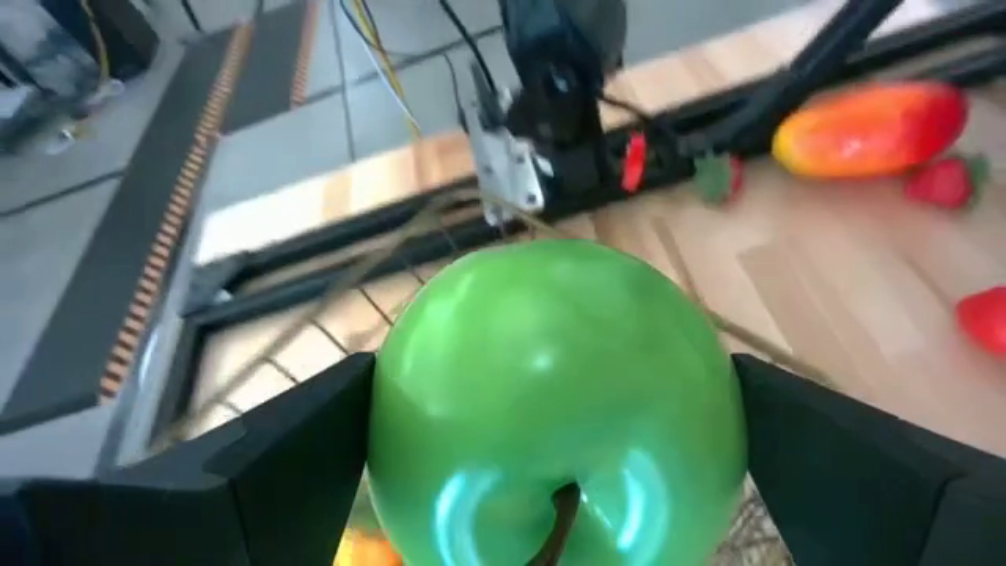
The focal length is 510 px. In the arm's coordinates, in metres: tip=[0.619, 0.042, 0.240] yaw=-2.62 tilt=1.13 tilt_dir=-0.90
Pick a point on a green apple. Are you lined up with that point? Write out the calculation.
Green apple: pixel (560, 400)
Spot straight below the gripper: (554, 377)
Offset right in the image ≈ 0.006 m
Offset up in the image ≈ -0.020 m
Image right, in the arm's axes = (cos(yaw), sin(yaw)) = (cos(-2.62), sin(-2.62)) = (-0.867, -0.498)
Image up, in the arm's axes = (-sin(yaw), cos(yaw)) = (0.498, -0.867)
Move = offset right * image right + offset up * image up = 0.006 * (-0.867, -0.498) + (-0.020) * (0.498, -0.867) = (-0.015, 0.014) m
Goal = tip + move = (0.619, 0.042) + (-0.015, 0.014) = (0.604, 0.056) m
Length of the move = sqrt((-0.015)^2 + 0.014^2) = 0.021 m
Lined up (within 0.02 m)? 0.021 >= 0.02, so no
